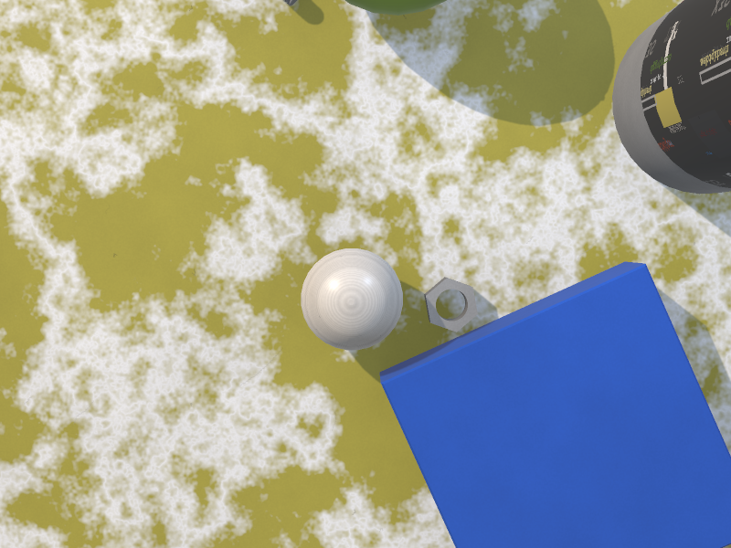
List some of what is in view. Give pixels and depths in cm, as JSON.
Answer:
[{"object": "ball", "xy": [352, 299], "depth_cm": 35.4}]

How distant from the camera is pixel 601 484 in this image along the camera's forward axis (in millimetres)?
366

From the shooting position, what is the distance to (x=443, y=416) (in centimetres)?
36.5

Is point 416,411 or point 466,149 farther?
point 466,149

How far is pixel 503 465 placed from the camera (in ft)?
1.199

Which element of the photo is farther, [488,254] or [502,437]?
[488,254]

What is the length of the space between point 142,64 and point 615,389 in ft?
0.748

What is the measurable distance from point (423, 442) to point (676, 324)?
0.388ft

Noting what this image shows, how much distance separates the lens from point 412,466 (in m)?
0.396

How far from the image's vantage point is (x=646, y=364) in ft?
1.195

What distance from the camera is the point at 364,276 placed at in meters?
0.357

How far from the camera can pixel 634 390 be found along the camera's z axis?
1.196 ft

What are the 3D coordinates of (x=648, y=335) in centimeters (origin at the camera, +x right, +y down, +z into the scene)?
(10.7, 2.3, 36.4)

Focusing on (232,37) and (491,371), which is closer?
(491,371)

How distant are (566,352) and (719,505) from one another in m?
0.083

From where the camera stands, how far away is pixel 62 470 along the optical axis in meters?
0.396

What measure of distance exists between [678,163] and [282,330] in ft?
0.549

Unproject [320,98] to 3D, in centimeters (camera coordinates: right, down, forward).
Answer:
(-1.8, -7.2, 39.1)
